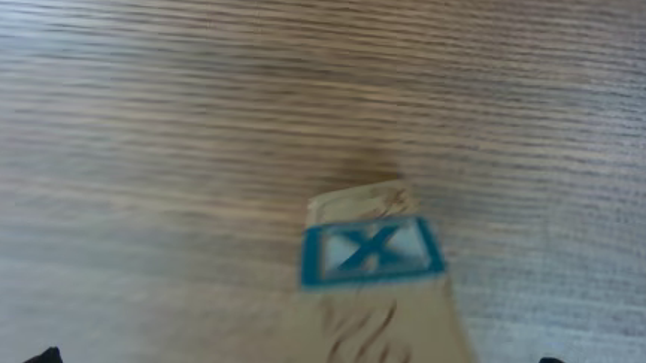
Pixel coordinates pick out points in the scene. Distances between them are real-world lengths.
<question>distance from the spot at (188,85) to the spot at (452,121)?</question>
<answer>3.0 in</answer>
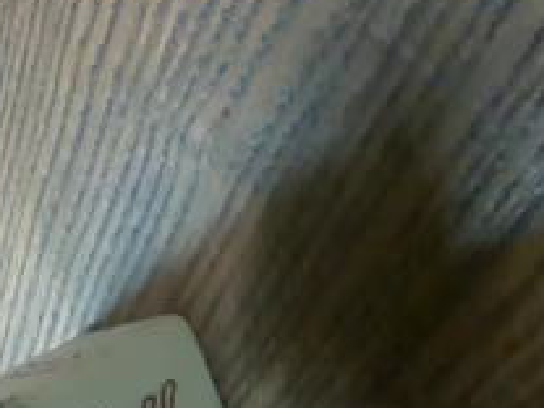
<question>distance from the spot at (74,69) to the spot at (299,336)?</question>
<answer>1.9 in</answer>
